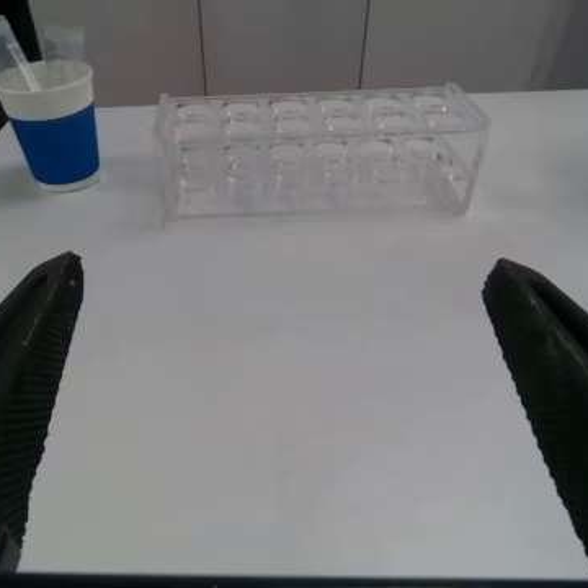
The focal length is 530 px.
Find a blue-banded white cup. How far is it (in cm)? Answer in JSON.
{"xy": [49, 113], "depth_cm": 40.6}
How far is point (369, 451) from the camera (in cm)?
25.7
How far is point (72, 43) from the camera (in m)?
0.416
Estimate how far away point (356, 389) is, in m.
0.286
